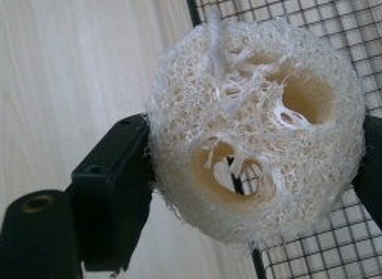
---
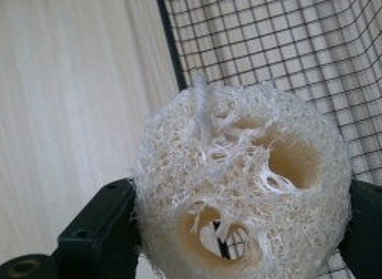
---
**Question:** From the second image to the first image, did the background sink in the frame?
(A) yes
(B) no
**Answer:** B

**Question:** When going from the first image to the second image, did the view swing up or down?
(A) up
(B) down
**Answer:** A

